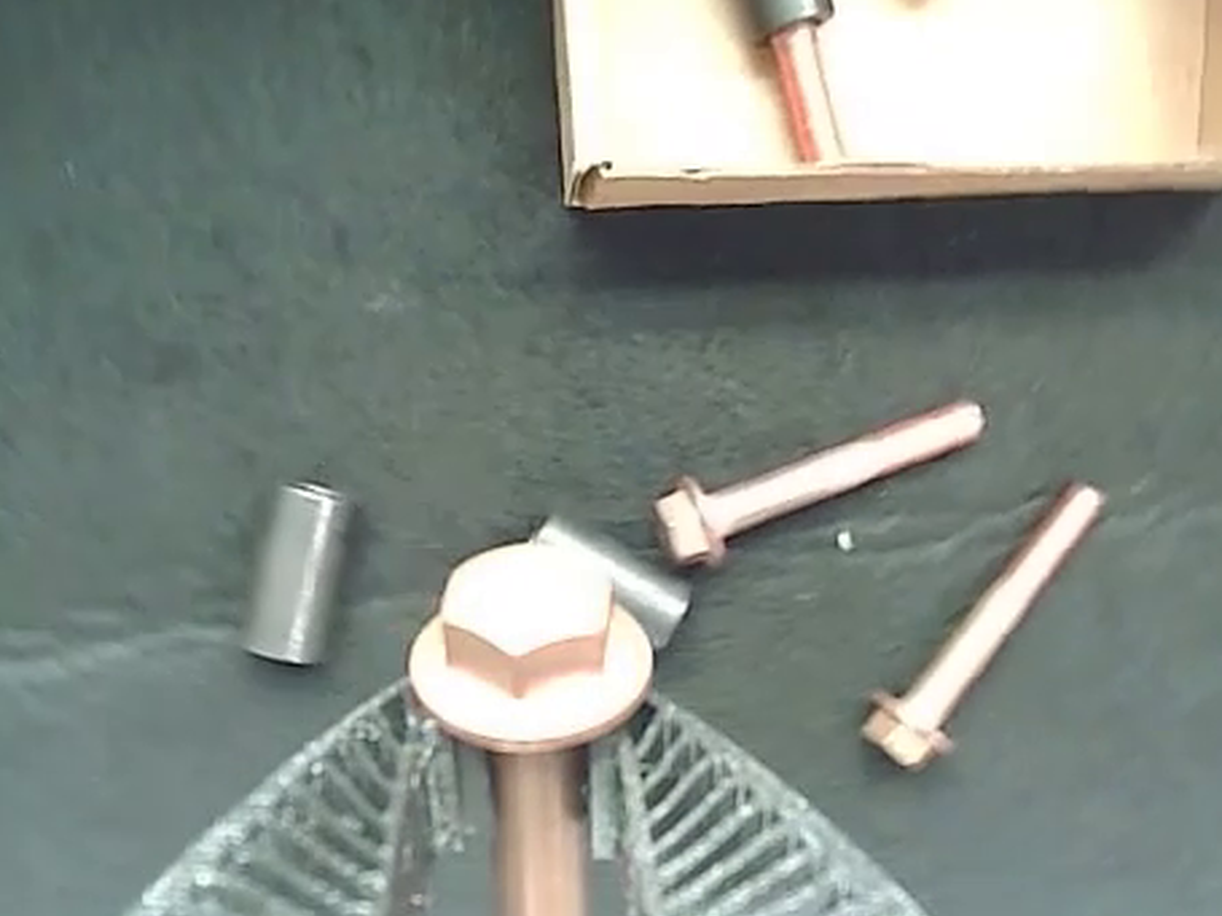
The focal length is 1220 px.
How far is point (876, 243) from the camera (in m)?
0.25
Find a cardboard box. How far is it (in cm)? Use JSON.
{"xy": [1115, 44], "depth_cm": 24.8}
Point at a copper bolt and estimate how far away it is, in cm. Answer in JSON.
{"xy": [906, 723], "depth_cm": 25.1}
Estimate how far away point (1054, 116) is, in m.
0.25
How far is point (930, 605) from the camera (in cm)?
26.1
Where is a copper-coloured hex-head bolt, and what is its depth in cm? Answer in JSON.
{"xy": [530, 667], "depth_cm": 11.3}
